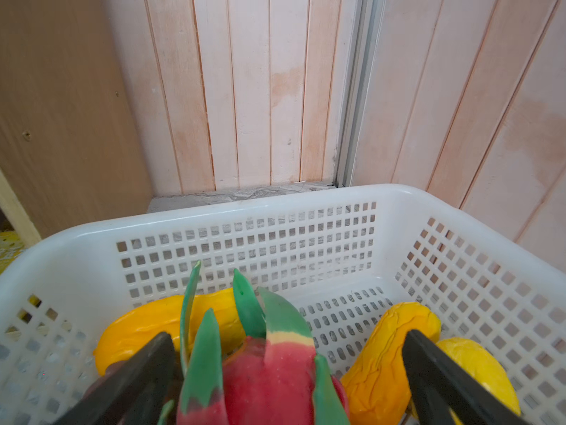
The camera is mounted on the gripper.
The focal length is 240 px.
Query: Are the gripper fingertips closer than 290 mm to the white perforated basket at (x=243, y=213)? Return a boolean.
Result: True
